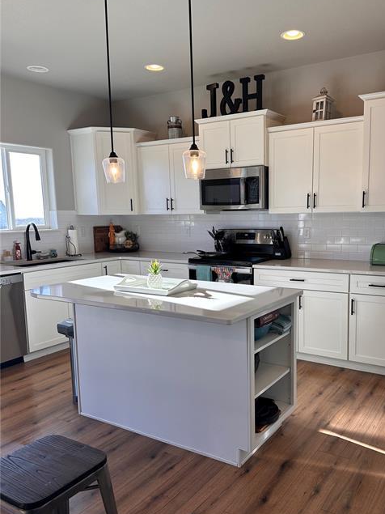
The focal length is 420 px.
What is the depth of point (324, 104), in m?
3.889
